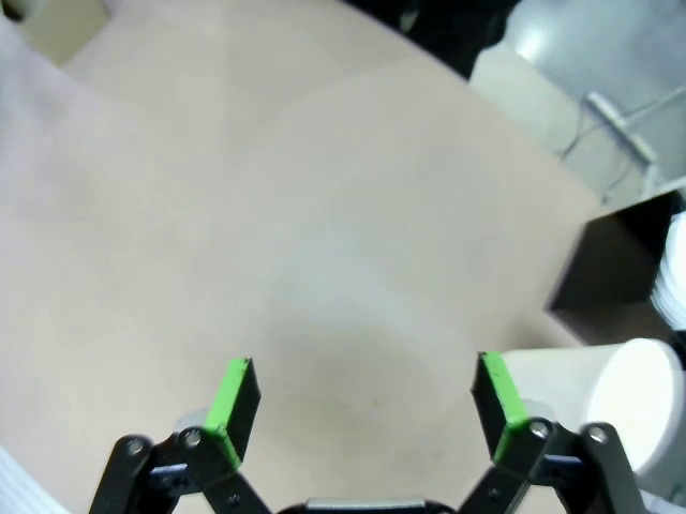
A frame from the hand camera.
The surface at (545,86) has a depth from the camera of 58 in.
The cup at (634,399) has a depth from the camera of 7 in.
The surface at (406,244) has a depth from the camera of 13 in.
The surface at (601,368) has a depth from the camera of 7 in.
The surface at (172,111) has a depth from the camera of 13 in.
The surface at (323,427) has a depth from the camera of 12 in.
